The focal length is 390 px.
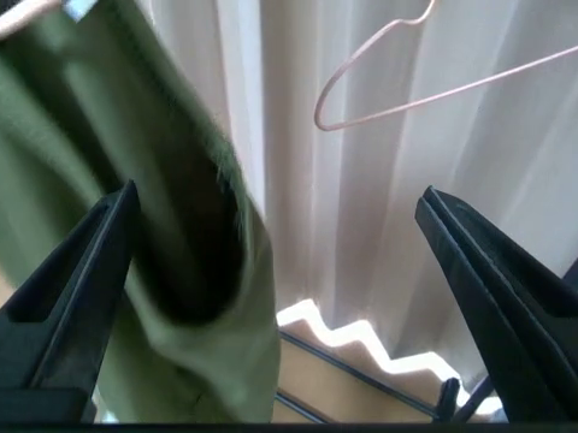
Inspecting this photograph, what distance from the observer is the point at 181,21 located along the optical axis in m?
0.59

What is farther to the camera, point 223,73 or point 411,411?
point 411,411

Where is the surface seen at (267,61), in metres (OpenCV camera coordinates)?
(-0.035, -0.247, 0.622)

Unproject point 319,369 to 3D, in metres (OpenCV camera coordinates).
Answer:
(0.078, 0.401, 1.032)

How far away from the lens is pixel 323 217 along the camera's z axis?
88.6 cm

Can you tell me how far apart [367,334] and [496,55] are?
77.5 centimetres

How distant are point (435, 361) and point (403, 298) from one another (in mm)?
213

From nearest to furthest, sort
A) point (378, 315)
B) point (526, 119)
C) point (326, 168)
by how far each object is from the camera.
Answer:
point (526, 119) < point (326, 168) < point (378, 315)

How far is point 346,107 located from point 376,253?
1.159 feet

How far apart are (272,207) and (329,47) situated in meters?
0.37

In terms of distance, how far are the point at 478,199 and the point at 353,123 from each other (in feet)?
0.83

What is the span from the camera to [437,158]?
0.69 m

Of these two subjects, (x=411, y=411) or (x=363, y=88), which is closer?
(x=363, y=88)

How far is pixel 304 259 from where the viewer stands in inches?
39.92

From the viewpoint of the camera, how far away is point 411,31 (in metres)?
0.54

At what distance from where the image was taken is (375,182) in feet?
2.42

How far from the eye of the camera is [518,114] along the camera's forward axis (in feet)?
1.92

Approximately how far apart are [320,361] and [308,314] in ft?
0.46

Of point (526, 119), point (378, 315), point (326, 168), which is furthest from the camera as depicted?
point (378, 315)

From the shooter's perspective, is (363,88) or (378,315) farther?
(378,315)

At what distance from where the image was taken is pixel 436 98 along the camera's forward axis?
60.6 centimetres

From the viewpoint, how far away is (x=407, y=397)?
38.69 inches

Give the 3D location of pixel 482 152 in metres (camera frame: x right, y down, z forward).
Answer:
(0.304, -0.102, 0.648)
